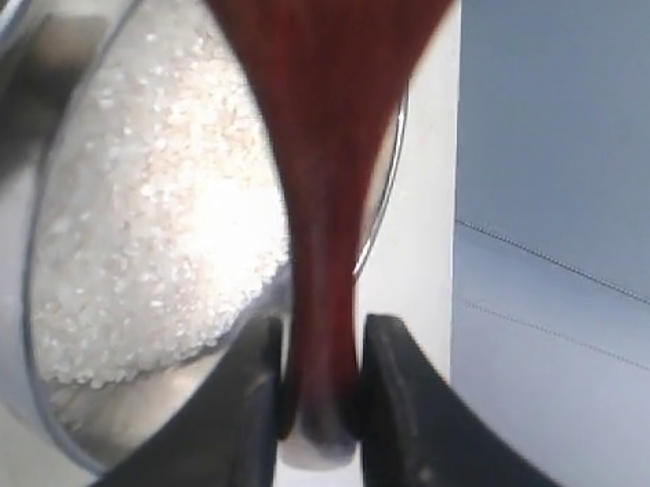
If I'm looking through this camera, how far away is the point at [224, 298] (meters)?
It's about 0.21 m away.

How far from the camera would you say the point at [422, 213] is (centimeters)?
The depth is 46 cm.

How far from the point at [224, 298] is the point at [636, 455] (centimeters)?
About 110 cm.

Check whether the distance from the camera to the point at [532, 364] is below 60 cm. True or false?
False.

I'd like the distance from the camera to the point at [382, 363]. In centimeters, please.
I'd estimate 10 cm.

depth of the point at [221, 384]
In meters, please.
Roughly 0.09 m from the viewpoint.

